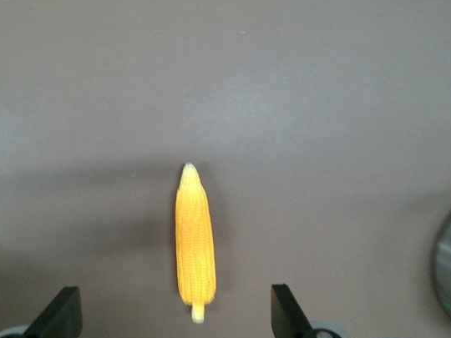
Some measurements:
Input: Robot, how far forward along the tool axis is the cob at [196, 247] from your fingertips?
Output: 0.222 m
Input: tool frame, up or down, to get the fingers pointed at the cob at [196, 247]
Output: down
